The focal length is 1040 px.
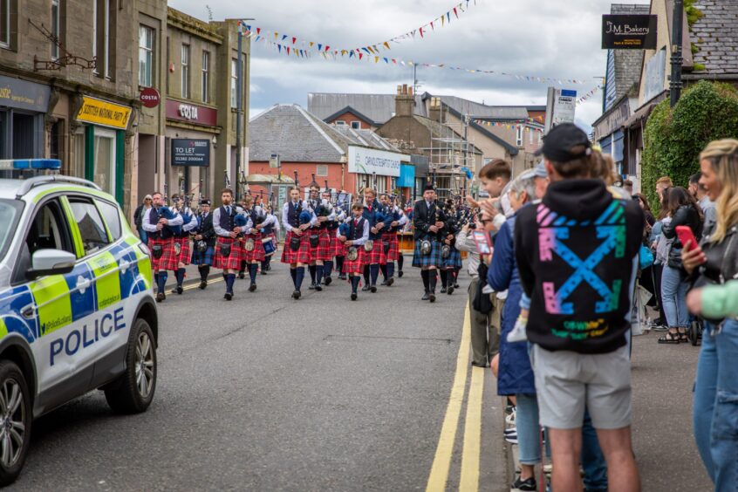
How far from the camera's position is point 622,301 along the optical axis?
167 inches

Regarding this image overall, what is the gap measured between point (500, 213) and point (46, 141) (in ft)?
68.7

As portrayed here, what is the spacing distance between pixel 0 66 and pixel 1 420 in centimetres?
1758

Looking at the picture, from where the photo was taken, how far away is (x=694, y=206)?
36.3ft

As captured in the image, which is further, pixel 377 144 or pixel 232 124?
pixel 377 144

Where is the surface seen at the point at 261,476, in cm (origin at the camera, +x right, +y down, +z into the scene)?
(-64, 136, 614)

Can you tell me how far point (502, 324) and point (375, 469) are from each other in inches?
57.2

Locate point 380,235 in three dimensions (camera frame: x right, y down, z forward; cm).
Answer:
(23, -21, 2020)

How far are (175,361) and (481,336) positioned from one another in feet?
10.3

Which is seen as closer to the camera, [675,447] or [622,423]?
[622,423]

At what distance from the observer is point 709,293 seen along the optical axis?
3658mm

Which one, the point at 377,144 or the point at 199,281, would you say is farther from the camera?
the point at 377,144

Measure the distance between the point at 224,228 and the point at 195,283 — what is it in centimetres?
199

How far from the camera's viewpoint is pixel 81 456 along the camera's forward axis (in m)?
6.57

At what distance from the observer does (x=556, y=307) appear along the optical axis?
165 inches

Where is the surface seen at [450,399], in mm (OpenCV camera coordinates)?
(687, 1290, 8758)

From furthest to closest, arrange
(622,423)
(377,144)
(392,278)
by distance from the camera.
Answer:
(377,144) > (392,278) > (622,423)

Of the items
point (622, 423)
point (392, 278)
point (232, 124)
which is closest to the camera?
point (622, 423)

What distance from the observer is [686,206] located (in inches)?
432

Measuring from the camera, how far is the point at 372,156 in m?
69.6

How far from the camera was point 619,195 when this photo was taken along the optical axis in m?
4.60

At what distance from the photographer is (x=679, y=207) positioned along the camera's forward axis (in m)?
11.1

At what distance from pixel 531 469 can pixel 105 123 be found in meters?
24.5
